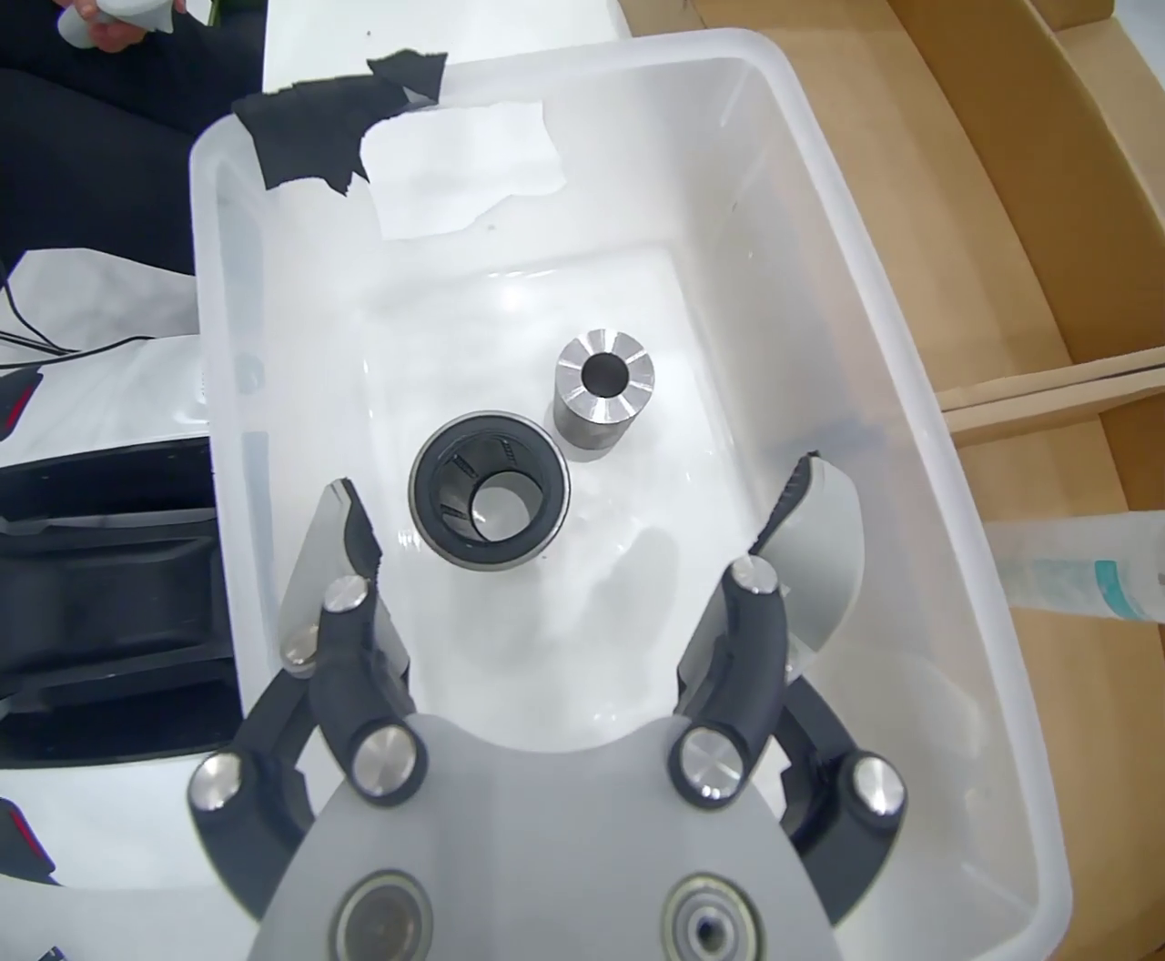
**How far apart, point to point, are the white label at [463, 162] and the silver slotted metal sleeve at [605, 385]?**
9.8 centimetres

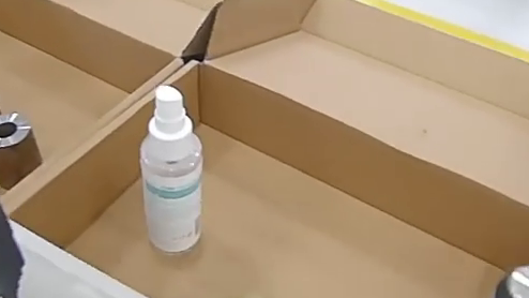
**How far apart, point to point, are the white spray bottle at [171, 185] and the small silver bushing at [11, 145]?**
14.1 centimetres

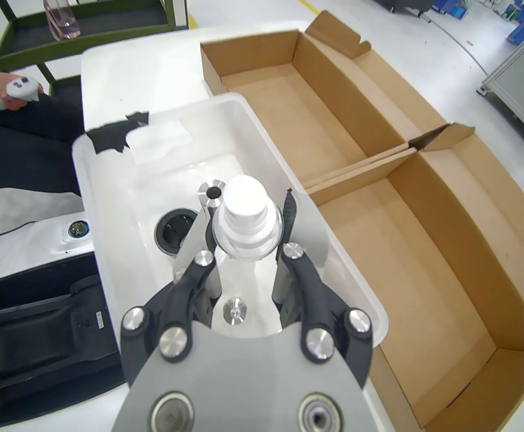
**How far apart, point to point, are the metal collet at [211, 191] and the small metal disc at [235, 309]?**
14.6 centimetres

